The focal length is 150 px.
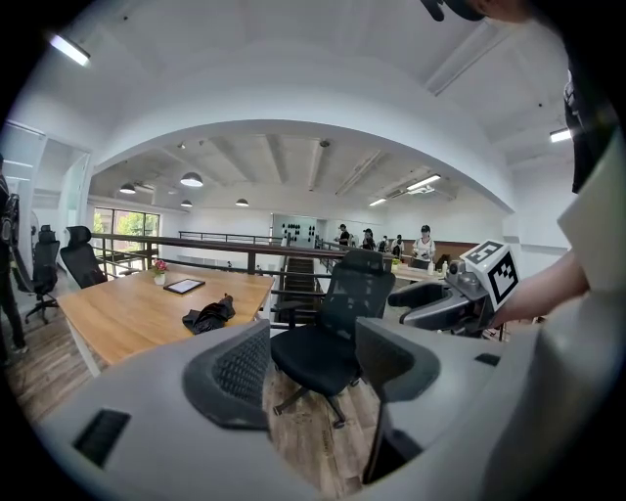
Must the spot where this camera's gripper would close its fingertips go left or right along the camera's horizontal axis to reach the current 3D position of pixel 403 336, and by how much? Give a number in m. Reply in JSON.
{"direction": "right", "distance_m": 0.033}

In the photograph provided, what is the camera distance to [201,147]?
3.053m

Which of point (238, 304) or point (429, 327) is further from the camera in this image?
point (238, 304)

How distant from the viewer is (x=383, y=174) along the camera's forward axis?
166.95 inches

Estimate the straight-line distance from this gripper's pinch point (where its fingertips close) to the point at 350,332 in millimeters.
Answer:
1048

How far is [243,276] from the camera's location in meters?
1.049

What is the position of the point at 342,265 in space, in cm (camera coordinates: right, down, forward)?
(25.1, 13.9, 123.3)

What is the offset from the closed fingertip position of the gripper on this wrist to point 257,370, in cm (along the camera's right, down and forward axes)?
(-4.1, 1.8, -4.0)

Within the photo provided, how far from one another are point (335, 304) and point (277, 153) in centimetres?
453.3

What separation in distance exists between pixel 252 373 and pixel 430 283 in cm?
28.4

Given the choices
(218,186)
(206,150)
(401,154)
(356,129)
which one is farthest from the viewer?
(218,186)

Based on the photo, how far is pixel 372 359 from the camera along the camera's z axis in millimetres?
68

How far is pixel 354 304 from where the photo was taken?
40.59 inches

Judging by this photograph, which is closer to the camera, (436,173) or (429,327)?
(429,327)

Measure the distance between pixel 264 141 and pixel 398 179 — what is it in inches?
169.22

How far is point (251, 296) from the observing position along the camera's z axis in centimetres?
75.3

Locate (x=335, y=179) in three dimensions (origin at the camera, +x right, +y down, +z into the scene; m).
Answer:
(0.849, -2.605, 5.177)

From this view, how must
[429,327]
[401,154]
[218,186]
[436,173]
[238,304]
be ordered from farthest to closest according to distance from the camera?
[218,186], [436,173], [401,154], [238,304], [429,327]

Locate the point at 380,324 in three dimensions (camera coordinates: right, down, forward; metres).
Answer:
(0.039, 0.045, 0.078)

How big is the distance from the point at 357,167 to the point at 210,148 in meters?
4.420

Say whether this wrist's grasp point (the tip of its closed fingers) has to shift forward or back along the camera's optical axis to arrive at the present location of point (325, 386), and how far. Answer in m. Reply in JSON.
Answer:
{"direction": "forward", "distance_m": 0.408}

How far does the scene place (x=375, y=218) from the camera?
5.722m

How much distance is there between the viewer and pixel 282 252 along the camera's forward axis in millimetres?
1220

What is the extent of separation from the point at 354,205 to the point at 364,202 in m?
0.463

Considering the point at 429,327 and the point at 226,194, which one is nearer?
the point at 429,327

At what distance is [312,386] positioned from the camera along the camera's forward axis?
531mm

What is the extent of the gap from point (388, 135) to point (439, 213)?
14.267 ft
